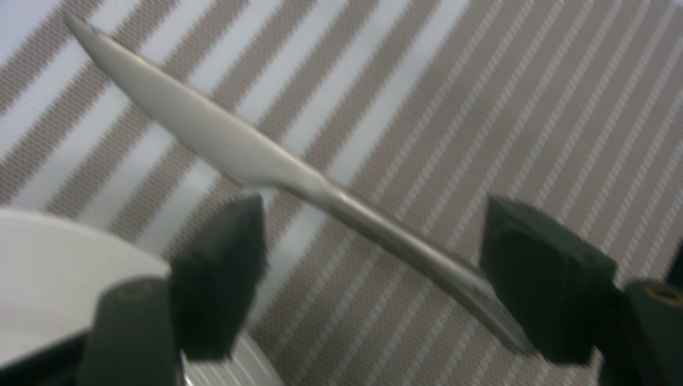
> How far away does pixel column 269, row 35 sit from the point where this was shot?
around 6.2 in
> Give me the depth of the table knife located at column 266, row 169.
around 5.9 in
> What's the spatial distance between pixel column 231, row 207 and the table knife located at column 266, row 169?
around 2.5 in
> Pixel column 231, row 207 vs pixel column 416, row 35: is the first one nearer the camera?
yep
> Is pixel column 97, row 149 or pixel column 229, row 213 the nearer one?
pixel column 229, row 213
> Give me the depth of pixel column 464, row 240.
around 6.3 in
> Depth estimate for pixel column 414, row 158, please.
around 6.4 in
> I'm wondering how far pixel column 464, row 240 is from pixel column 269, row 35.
around 5.1 in
